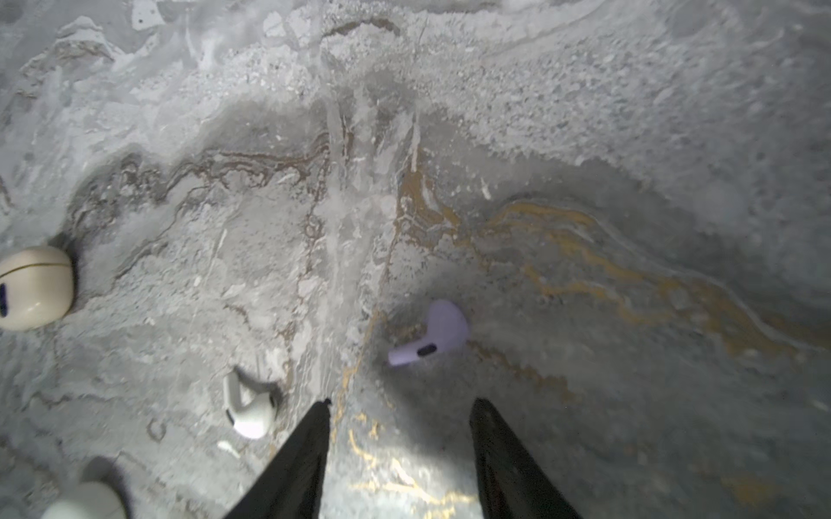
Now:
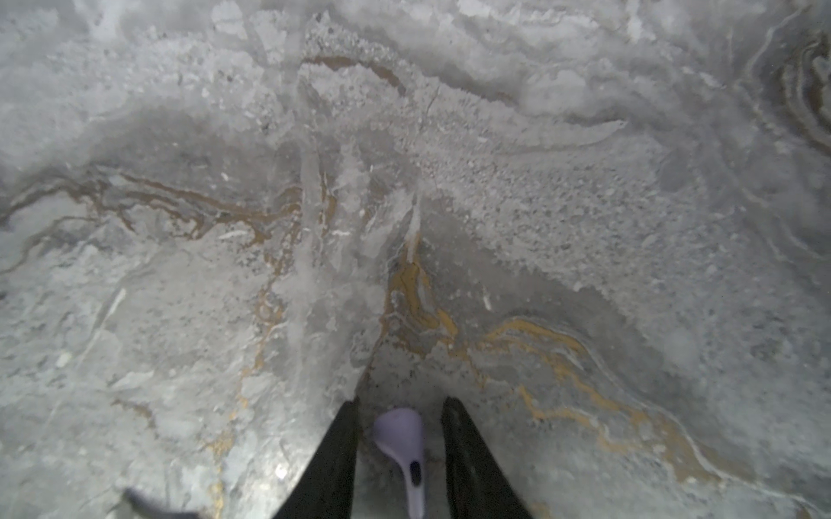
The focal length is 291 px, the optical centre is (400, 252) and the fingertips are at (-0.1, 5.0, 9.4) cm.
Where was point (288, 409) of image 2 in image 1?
[330, 302]
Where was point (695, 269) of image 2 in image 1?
[731, 112]
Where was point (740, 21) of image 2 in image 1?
out of view
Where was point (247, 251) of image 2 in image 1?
[296, 188]
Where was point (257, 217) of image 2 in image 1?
[300, 161]
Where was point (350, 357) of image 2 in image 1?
[372, 257]
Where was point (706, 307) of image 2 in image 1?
[753, 152]
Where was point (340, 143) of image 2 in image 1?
[353, 89]
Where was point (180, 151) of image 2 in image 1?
[251, 128]
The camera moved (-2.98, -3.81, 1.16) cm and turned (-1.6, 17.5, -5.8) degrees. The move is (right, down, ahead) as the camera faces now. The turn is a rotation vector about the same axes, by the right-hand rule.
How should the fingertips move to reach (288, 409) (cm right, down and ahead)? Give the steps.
In image 1: (330, 302)
Lens distortion: small
With the camera's turn undone = (330, 302) rotated by (1.6, -17.5, 5.8) degrees = (220, 287)
Parallax in y = 287 − 409 = -122 px
Pixels from centre = 287 − 252 = 35 px
Depth = (focal length × move down − pixels from centre × move ahead) / parallax = (291 × (-3.81) − 35 × 1.16) / (-122) = (-1108.71 − 40.6) / (-122) = -1149.31 / (-122) = 9.4 cm
Right of the camera ≈ -3.6 cm
Down from the camera ≈ 4.8 cm
From the fingertips = (right, down, depth) − fingertips = (-3.6, 4.8, 9.4) − (-0.1, 5.0, 9.4) = (-3.5, -0.2, 0.0) cm
Is that point where the fingertips would close? maybe
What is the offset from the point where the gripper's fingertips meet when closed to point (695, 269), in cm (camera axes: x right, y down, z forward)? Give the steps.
In image 1: (731, 112)
Lens distortion: small, but non-square pixels can throw off triangulation
Estimated depth ≈ 9.9 cm
Right of the camera = (x − centre x) × depth / focal length = (695 − 400) × 9.9 / 291 = 10.0 cm
Down from the camera = (y − centre y) × depth / focal length = (269 − 252) × 9.9 / 291 = 0.6 cm
From the fingertips = (right, down, depth) − fingertips = (10.0, 0.6, 9.9) − (-0.1, 5.0, 9.4) = (10.1, -4.4, 0.5) cm
Is that point where the fingertips would close? no
